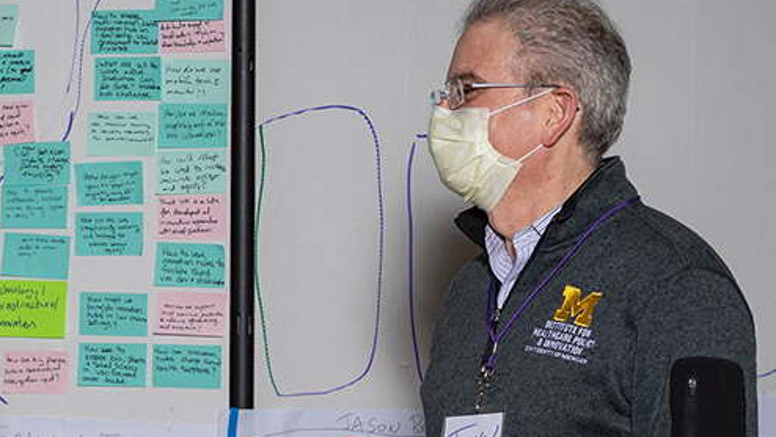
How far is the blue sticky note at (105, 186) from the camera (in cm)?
257.0
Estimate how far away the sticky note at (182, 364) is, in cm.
257.6
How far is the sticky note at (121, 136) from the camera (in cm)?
256.6
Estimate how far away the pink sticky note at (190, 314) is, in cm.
257.4
